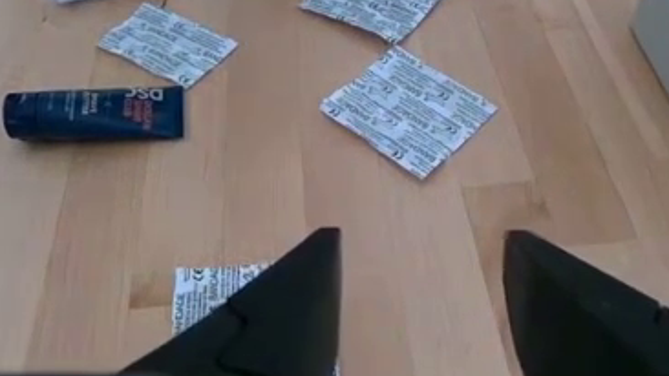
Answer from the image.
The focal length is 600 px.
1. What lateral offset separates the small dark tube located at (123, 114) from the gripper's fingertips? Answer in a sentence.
Seen from the wrist camera, the small dark tube located at (123, 114) is offset from the fingertips by 0.17 meters left.
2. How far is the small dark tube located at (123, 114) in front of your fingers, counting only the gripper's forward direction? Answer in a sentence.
Along where the gripper points, the separation between its tips and the small dark tube located at (123, 114) is 0.26 meters.
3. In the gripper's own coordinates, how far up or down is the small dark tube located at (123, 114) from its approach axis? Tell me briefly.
Move the gripper 0.05 meters down.
